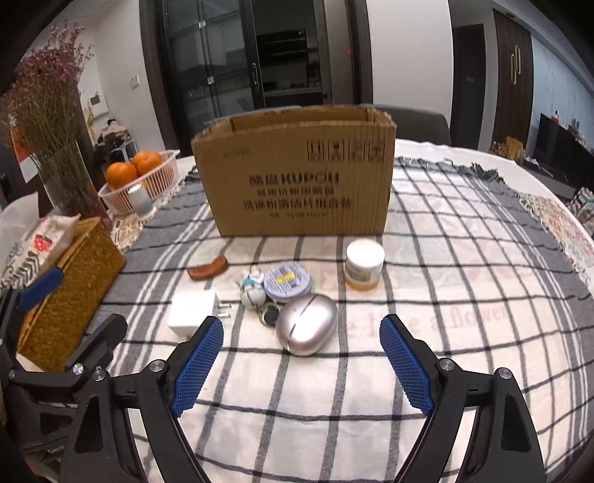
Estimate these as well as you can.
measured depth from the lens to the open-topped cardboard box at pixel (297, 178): 24cm.
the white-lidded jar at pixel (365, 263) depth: 21cm.
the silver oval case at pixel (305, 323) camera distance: 19cm.
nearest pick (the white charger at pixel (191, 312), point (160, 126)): The white charger at pixel (191, 312).
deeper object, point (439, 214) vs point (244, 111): Point (244, 111).
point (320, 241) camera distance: 30cm.
